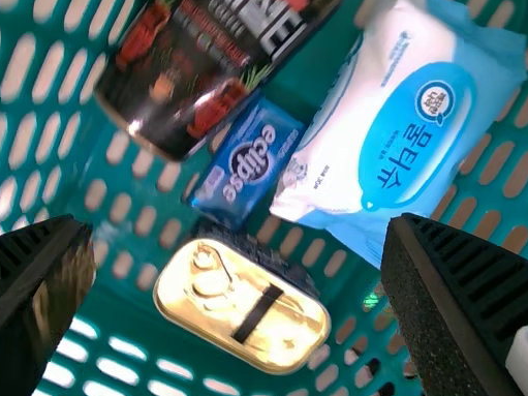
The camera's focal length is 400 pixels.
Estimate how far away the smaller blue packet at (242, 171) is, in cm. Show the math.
Real size: about 7.5 cm
Endpoints: (213, 219), (281, 109)
Size in pixels = sqrt((281 - 213)^2 + (219 - 109)^2) = 129 px
Depth = focal length * real size / size in pixels = 400 * 7.5 / 129 = 23.3 cm
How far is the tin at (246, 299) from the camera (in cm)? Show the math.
Real size: about 10.1 cm
Endpoints: (170, 259), (323, 341)
Size in pixels = sqrt((323 - 170)^2 + (341 - 259)^2) = 174 px
Depth = focal length * real size / size in pixels = 400 * 10.1 / 174 = 23.2 cm
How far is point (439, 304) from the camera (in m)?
0.081
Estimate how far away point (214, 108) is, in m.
0.188
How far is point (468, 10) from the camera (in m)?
0.212
